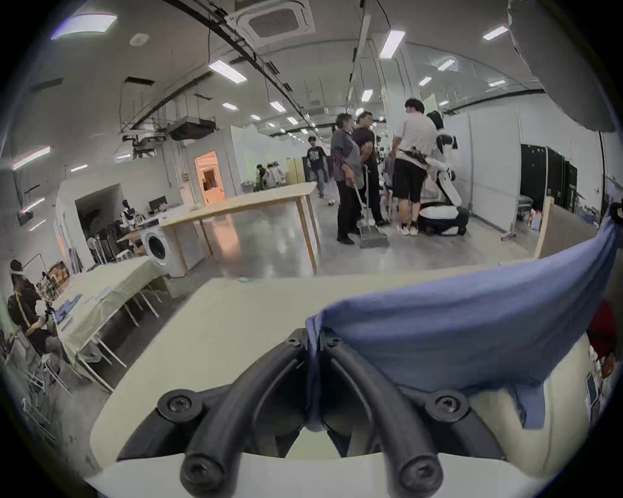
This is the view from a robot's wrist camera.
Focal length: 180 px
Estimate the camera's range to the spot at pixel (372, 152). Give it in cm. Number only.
207.6
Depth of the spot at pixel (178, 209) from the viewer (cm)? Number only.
189.5
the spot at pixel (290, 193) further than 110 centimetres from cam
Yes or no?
yes
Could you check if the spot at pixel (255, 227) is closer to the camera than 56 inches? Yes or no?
no
